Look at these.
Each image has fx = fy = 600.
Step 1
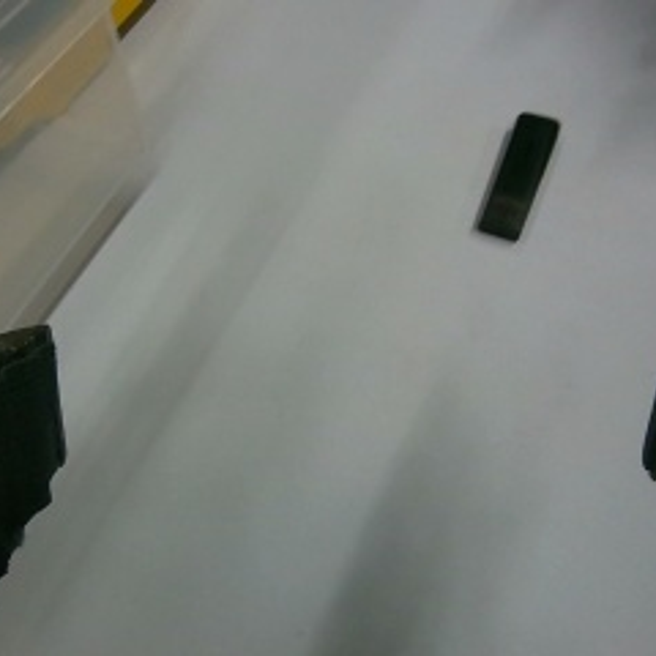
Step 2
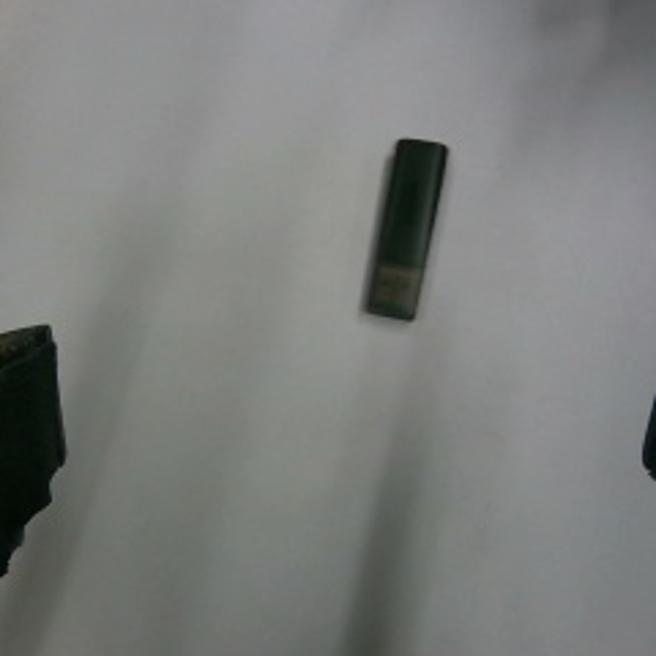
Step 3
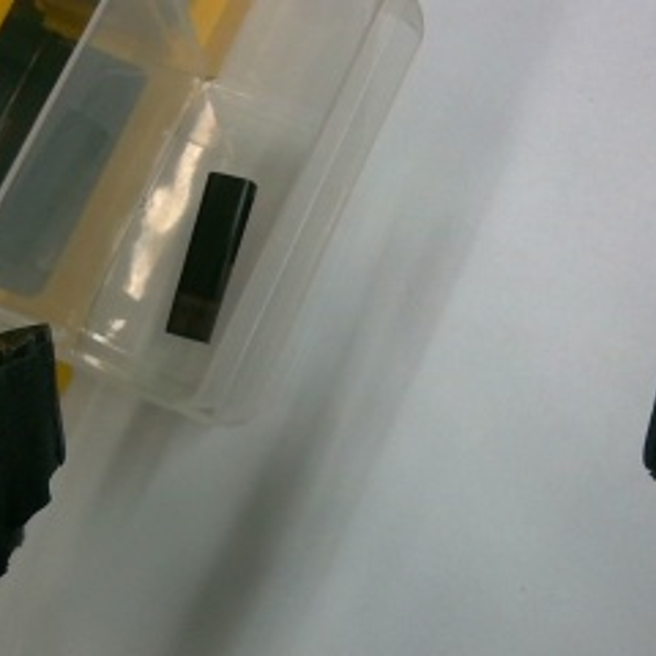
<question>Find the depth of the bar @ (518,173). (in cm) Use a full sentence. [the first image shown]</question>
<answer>The distance between the camera and the bar @ (518,173) comes out to 23.2cm.</answer>
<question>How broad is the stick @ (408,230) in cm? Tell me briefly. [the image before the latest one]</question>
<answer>The stick @ (408,230) is approximately 1.7cm in width.</answer>
